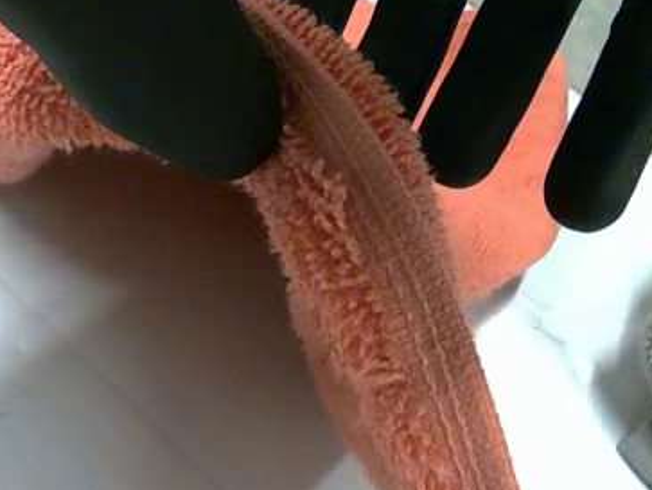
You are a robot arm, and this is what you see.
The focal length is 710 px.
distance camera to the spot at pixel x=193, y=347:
0.179 meters.
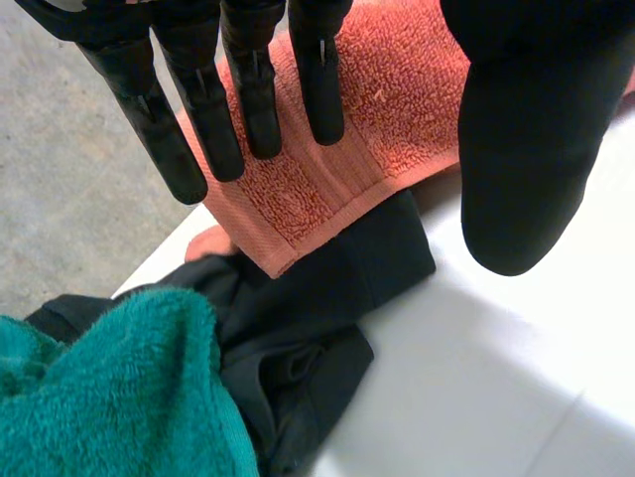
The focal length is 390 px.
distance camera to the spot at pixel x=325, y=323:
0.170 meters.
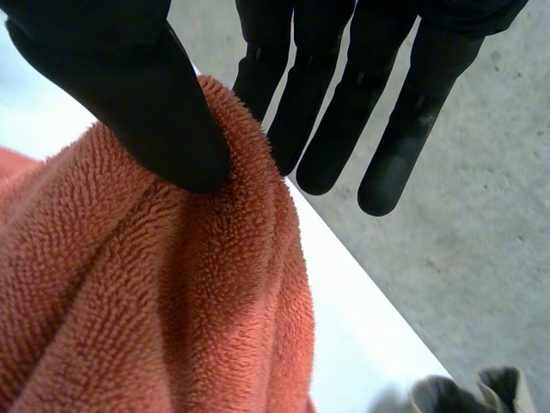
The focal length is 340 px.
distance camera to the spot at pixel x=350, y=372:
0.415 meters.
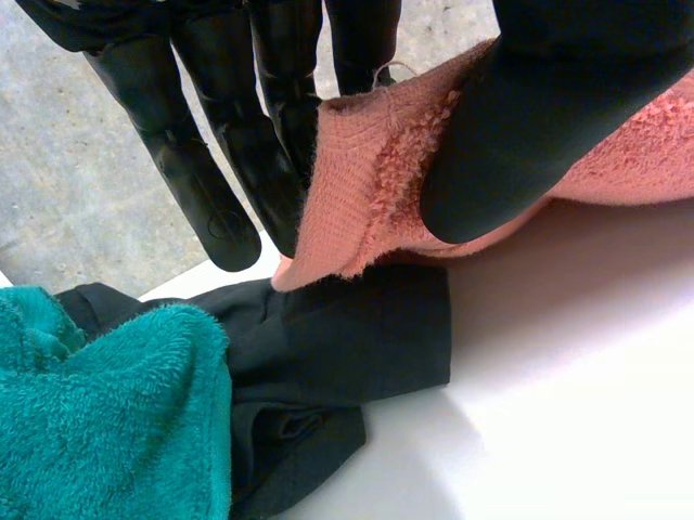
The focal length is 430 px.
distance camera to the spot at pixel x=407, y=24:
0.617 meters.
